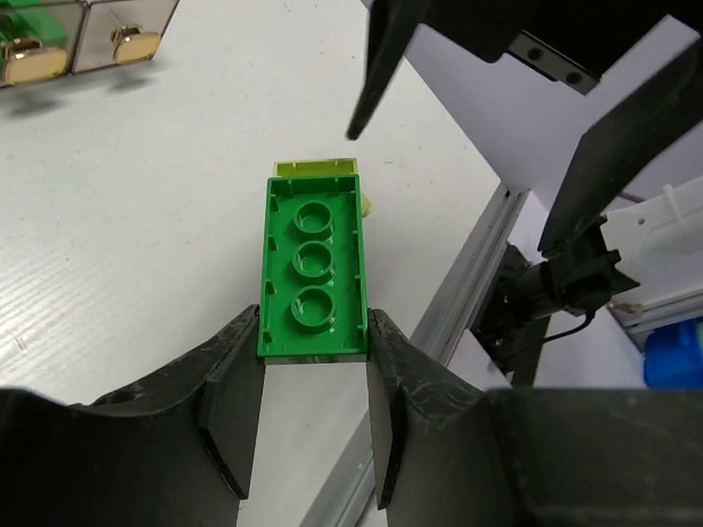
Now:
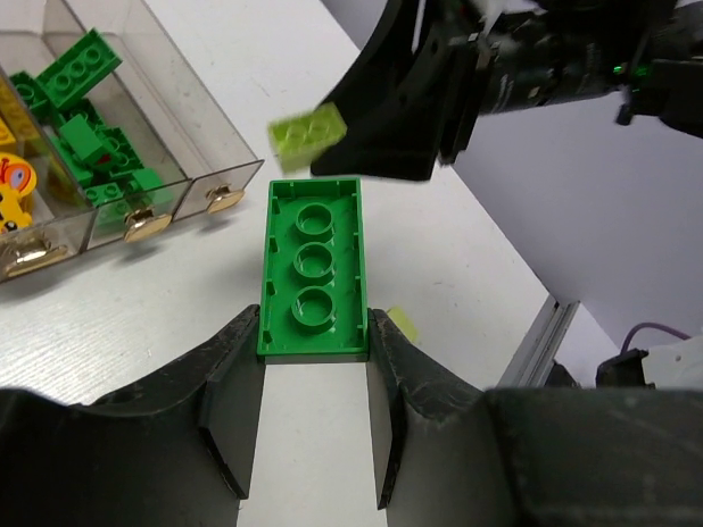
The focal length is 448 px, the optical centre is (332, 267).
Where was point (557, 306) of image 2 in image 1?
[509, 194]
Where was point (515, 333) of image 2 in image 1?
[469, 216]
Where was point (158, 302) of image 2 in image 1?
[65, 164]
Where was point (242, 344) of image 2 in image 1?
on the gripper
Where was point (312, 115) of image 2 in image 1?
out of view
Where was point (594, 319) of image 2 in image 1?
[543, 206]
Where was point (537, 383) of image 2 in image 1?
[491, 265]
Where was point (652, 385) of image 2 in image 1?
[605, 243]
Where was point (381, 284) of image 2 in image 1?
hidden
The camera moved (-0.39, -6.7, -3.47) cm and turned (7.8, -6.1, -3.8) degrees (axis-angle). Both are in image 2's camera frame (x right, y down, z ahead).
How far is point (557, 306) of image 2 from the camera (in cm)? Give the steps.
Match in image 1: (509, 194)
Lens distortion: small
Without the rotation = (509, 194) rotated by (-7.8, 6.1, 3.8) degrees = (567, 267)
Shift in y = 267 - 306 = -39 px
Pixels from centre = 267 - 267 = 0 px
Depth = (focal length × move down - pixels from centre × move ahead) / shift = (448 × (-6.7) - 0 × (-3.47)) / (-39) = (-3001.6 - 0) / (-39) = -3001.6 / (-39) = 77.0 cm
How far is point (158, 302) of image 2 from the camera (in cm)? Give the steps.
Match in image 1: (65, 164)
Lens distortion: small
Without the rotation = (65, 164) rotated by (-7.8, 6.1, 3.8) degrees = (136, 216)
Shift in y = 216 - 302 = -86 px
Pixels from centre = 216 - 267 = -51 px
Depth = (focal length × move down - pixels from centre × move ahead) / shift = (448 × (-6.7) - (-51) × (-3.47)) / (-86) = (-3001.6 - 176.97) / (-86) = -3178.57 / (-86) = 37.0 cm
